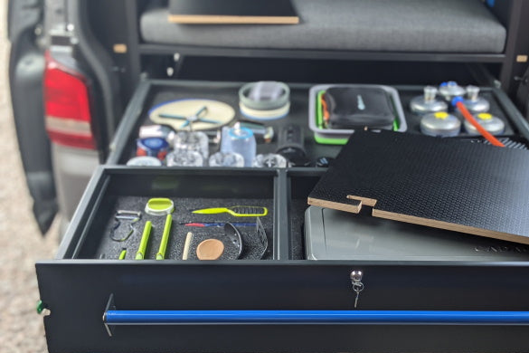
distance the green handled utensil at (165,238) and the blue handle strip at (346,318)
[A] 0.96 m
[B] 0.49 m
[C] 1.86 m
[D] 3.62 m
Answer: [B] 0.49 m
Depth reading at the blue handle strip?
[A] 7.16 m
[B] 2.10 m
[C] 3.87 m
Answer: [B] 2.10 m
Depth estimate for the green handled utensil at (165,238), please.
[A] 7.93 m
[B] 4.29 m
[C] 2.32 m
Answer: [C] 2.32 m
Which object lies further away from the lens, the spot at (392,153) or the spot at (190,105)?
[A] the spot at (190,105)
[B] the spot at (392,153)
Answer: [A] the spot at (190,105)
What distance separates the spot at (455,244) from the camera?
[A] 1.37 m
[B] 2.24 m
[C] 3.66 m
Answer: [B] 2.24 m
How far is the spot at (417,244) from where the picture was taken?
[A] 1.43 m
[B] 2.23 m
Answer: [B] 2.23 m
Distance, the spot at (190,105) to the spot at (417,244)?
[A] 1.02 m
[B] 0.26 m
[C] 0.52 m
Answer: [A] 1.02 m
